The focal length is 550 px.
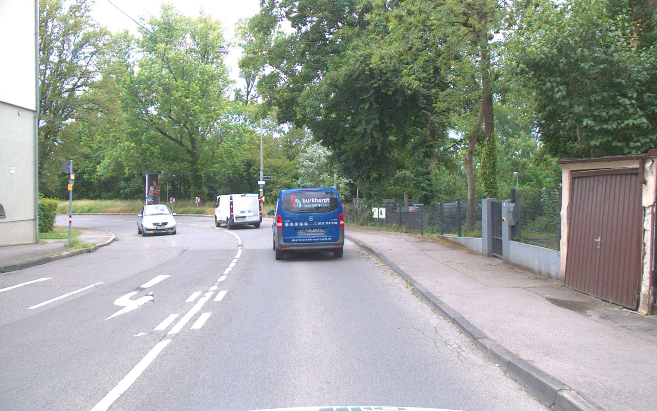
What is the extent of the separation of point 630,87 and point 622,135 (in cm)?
83

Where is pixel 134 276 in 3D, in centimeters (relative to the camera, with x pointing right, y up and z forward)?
(-440, -156, 1221)

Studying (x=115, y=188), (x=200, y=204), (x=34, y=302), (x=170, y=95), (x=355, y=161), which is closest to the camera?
(x=34, y=302)

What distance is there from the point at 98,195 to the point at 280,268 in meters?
69.0

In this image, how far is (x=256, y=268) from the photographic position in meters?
13.0

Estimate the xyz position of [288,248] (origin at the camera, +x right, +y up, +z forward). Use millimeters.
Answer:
(-1141, -1121, 13995)

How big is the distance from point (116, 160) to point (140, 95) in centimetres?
926

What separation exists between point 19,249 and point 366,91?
14.9 m

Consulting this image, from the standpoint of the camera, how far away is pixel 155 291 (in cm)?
997

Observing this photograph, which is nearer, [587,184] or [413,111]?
[587,184]

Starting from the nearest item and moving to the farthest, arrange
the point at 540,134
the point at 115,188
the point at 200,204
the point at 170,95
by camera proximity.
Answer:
the point at 540,134 → the point at 170,95 → the point at 200,204 → the point at 115,188

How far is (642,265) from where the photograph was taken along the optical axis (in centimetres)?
758

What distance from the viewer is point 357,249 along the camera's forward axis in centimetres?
1686

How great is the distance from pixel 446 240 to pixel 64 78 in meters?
31.2

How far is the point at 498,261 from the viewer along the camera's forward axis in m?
12.8

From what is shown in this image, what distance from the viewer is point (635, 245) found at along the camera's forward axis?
7734mm

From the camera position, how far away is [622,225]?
26.6 ft

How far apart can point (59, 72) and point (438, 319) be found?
123 ft

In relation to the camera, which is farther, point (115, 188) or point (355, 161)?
point (115, 188)

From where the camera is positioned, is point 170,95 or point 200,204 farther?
point 200,204

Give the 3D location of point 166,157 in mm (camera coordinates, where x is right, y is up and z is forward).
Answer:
(-16145, 4157, 53424)

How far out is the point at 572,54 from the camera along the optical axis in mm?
9327

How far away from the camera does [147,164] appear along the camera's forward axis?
53.1m
